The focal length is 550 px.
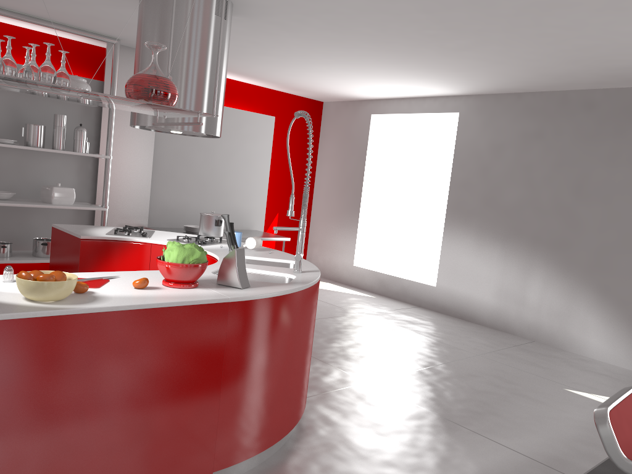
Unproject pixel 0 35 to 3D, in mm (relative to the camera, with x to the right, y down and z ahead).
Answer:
(-3060, -1957, 5316)

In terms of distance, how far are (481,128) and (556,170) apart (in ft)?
3.35

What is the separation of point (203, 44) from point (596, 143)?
3869 millimetres

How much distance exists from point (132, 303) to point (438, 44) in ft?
11.1

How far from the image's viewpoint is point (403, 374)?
14.0ft

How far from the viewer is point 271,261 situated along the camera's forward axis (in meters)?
3.56

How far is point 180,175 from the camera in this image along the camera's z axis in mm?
6480

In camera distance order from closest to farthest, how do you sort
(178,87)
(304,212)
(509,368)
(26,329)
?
(26,329), (304,212), (178,87), (509,368)

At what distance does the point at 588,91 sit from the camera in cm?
538

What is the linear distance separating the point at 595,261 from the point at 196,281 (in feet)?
14.1

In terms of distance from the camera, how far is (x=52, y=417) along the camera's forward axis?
6.22 ft

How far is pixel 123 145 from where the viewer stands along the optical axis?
590 centimetres

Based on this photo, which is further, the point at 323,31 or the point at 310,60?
the point at 310,60

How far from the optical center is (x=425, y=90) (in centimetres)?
639

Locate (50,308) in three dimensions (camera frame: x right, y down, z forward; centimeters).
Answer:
(-90, 24, 186)

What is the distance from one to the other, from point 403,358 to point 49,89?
11.7 ft

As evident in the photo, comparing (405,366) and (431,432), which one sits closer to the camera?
(431,432)

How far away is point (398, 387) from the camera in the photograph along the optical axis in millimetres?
3951

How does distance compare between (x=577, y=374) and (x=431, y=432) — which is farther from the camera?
(x=577, y=374)

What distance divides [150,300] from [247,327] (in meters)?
0.47

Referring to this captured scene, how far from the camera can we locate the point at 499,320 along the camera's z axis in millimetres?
6044

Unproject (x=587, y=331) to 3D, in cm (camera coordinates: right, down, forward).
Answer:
(266, 93, 536)

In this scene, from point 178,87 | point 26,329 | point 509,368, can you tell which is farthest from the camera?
point 509,368
